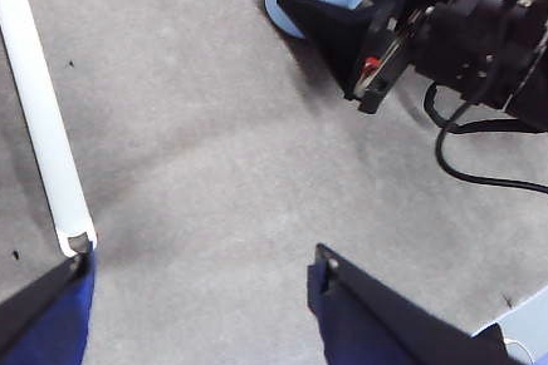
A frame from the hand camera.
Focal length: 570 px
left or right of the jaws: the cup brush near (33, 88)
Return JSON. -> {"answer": "left"}
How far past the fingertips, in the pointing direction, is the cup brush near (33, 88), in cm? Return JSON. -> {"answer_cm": 20.3}
